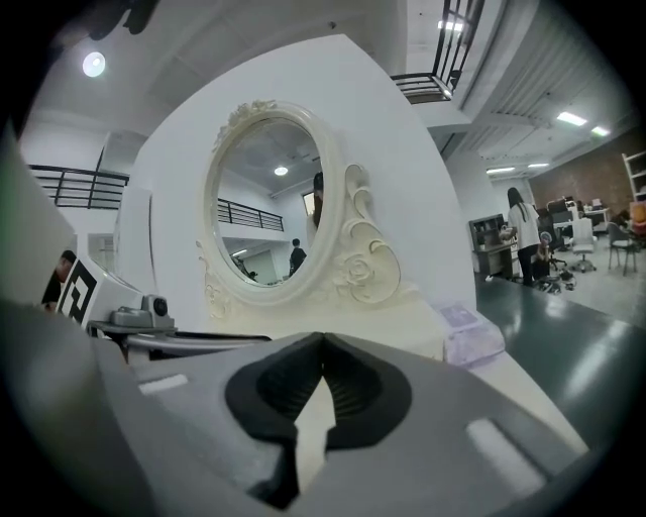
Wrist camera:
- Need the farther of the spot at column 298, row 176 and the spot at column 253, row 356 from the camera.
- the spot at column 298, row 176
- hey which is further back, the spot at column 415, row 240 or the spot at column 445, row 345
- the spot at column 415, row 240
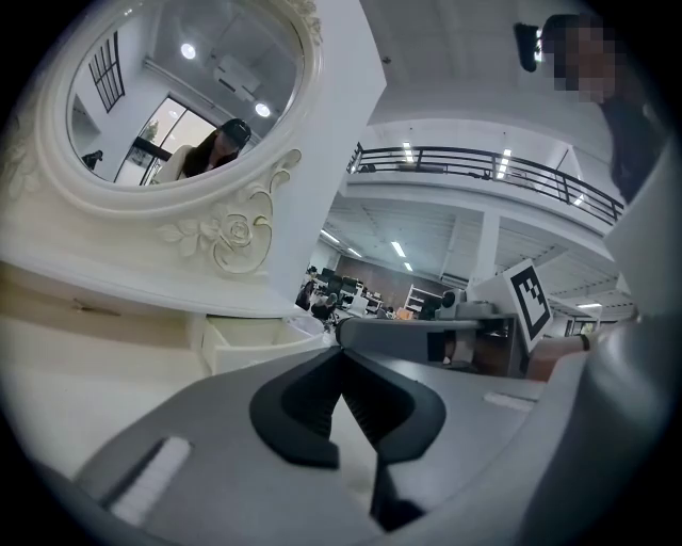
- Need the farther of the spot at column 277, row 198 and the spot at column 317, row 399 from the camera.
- the spot at column 277, row 198
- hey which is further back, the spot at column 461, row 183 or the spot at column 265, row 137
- the spot at column 461, row 183
